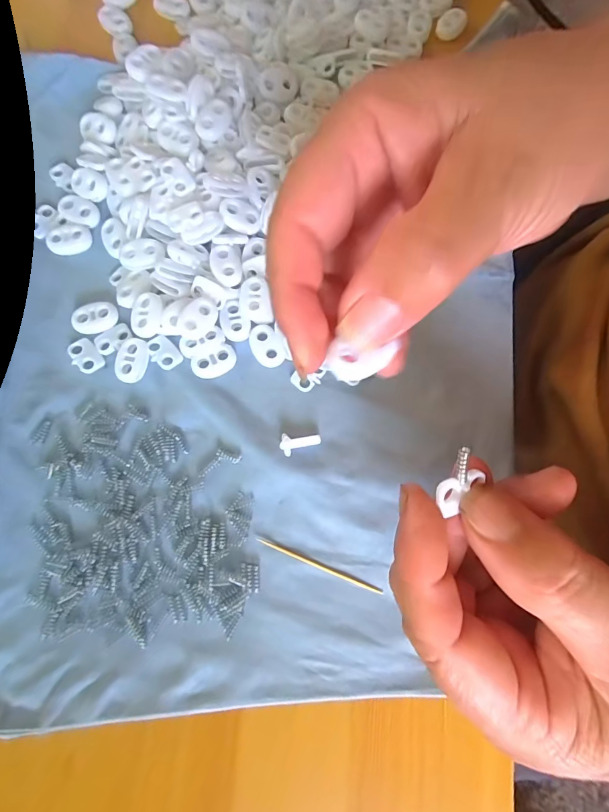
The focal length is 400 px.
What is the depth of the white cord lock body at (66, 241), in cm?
21.0
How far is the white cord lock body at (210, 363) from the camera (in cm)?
19.6
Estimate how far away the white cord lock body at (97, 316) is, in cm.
20.1
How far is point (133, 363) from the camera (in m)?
0.19
